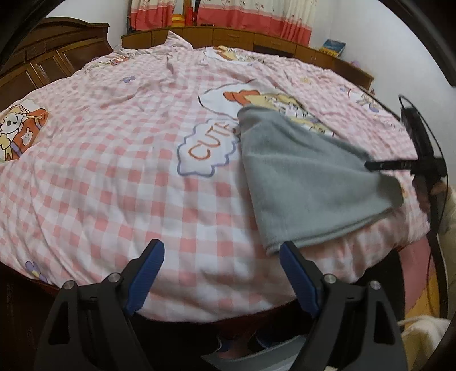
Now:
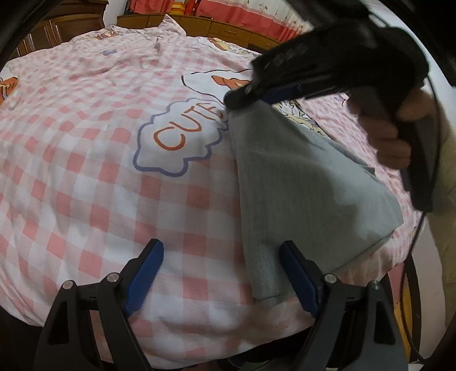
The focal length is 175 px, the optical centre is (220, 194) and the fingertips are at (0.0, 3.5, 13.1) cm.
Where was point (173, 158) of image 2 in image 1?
[204, 165]
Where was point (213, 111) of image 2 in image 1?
[228, 128]
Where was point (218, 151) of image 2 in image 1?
[233, 158]
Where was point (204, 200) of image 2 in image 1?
[227, 191]
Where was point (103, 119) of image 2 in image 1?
[146, 143]
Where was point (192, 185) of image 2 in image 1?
[218, 182]
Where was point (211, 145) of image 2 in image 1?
[228, 155]
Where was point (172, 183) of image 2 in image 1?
[205, 181]
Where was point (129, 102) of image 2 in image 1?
[163, 127]
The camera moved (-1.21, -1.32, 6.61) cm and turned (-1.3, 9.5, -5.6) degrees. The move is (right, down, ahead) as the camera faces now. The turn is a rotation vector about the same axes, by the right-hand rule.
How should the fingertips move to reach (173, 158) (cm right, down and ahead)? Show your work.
In image 1: (204, 165)
Lens distortion: small
Without the rotation = (204, 165) rotated by (1.3, -9.5, 5.6) degrees = (177, 157)
Disparity in x = 177 - 173 = 4 px, too small to triangulate
Depth ~ 13.1 cm
Right of the camera ~ -3.7 cm
Down from the camera ~ -2.8 cm
From the fingertips = (right, down, depth) - fingertips = (-3.7, -2.8, 13.1) - (0.0, 3.5, 13.1) = (-3.7, -6.3, 0.0) cm
Is that point where the fingertips would close? no
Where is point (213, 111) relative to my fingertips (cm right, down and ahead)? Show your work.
In image 1: (228, 128)
Lens distortion: too large to triangulate
Depth ~ 18.4 cm
Right of the camera ~ -0.8 cm
Down from the camera ~ -9.5 cm
From the fingertips = (right, down, depth) - fingertips = (-0.8, -9.5, 18.4) - (0.0, 3.5, 13.1) = (-0.8, -13.0, 5.3) cm
Is that point where the fingertips would close? no
